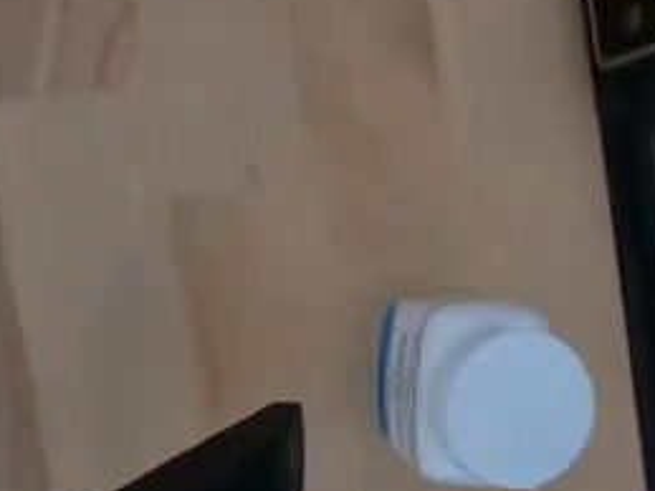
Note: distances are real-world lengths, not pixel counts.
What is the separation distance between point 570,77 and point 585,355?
101mm

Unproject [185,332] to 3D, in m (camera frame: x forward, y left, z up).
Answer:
(0.264, 0.043, -0.027)

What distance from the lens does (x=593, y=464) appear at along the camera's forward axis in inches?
11.27

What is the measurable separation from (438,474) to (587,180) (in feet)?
0.424

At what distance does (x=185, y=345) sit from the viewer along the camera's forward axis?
26.4cm

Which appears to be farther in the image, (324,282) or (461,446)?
(324,282)

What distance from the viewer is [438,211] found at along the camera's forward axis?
0.915 ft

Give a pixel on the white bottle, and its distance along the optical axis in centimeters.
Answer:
(481, 391), 19.4 centimeters

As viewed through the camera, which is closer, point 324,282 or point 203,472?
point 203,472

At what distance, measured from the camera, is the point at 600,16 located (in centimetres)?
27.3

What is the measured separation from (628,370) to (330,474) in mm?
116

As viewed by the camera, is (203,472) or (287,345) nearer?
(203,472)

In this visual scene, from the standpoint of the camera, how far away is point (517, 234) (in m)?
0.283

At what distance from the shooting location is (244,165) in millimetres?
268

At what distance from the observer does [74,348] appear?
0.258 metres

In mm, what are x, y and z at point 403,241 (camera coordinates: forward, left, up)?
(276, -26, 1)

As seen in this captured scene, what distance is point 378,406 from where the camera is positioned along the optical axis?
269mm
